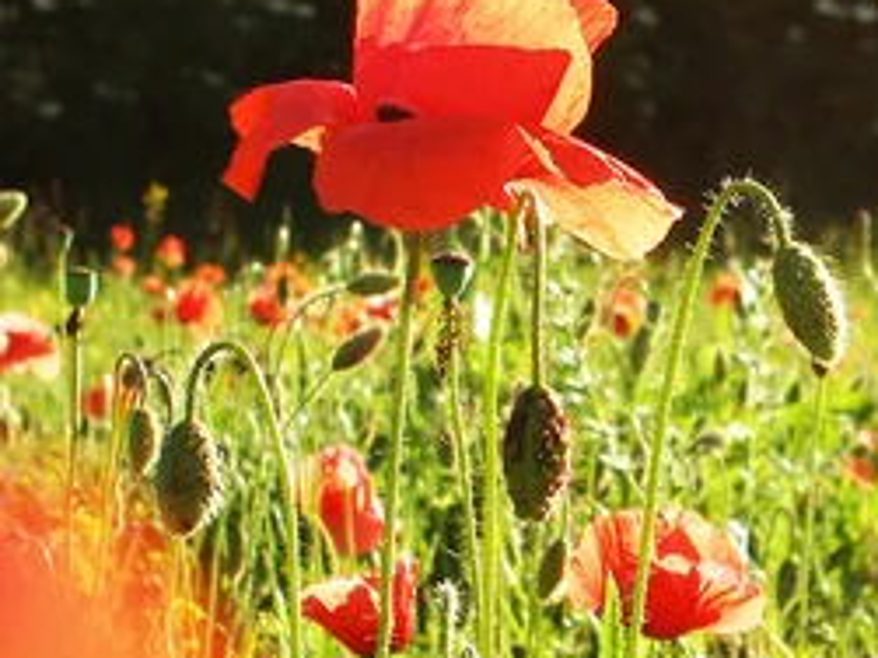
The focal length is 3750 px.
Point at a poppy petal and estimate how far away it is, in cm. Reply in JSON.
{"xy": [466, 33], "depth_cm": 60.8}
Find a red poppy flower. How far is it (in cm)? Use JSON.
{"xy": [459, 99], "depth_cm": 59.9}
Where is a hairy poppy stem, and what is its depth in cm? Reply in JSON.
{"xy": [383, 579], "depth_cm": 63.1}
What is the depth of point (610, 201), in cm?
62.6
